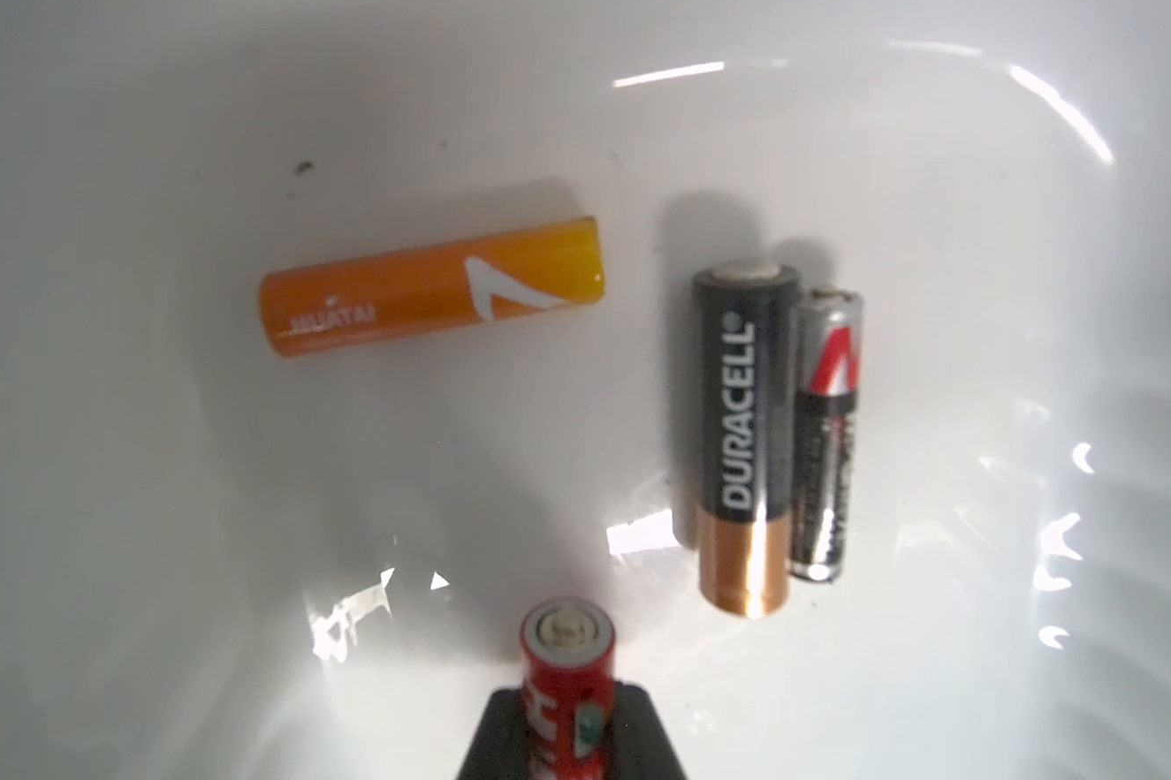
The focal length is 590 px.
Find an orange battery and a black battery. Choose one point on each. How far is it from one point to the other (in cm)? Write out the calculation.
Orange battery: pixel (511, 274), depth ~ 7.7 cm
Black battery: pixel (829, 311), depth ~ 8.0 cm
Difference across the image ~ 4.3 cm
Depth difference = 8.0 - 7.7 = 0.3 cm
Distance = sqrt(difference across the image**2 + depth difference**2) = sqrt(4.3**2 + 0.3**2) = 4.3 cm
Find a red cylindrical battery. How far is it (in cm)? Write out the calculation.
Pixel: (564, 632)
Edge pixels: (528, 725), (606, 723)
Apparent size = sqrt((606 - 528)**2 + (725 - 723)**2) = 78 px
True size ~ 1.1 cm
Depth = focal length * true size / apparent size = 590 * 1.1 / 78 = 8.3 cm
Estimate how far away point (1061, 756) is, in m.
0.116
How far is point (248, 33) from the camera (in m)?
0.069
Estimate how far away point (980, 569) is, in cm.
10.0
